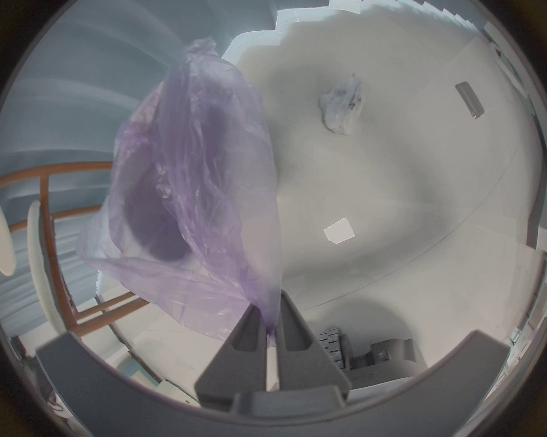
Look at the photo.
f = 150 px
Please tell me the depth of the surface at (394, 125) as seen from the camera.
From the lens, the surface at (394, 125) is about 233 millimetres away.

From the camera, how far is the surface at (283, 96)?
Looking through the camera, the surface at (283, 96) is about 294 millimetres away.

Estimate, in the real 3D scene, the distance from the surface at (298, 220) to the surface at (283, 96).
The 3D distance between the surface at (298, 220) and the surface at (283, 96) comes to 306 millimetres.

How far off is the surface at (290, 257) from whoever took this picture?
The range from the camera to the surface at (290, 257) is 343 millimetres.

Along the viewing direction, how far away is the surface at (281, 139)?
The distance from the camera to the surface at (281, 139) is 315 millimetres.

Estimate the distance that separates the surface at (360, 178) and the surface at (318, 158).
Taking depth into account, the surface at (360, 178) and the surface at (318, 158) are 101 millimetres apart.

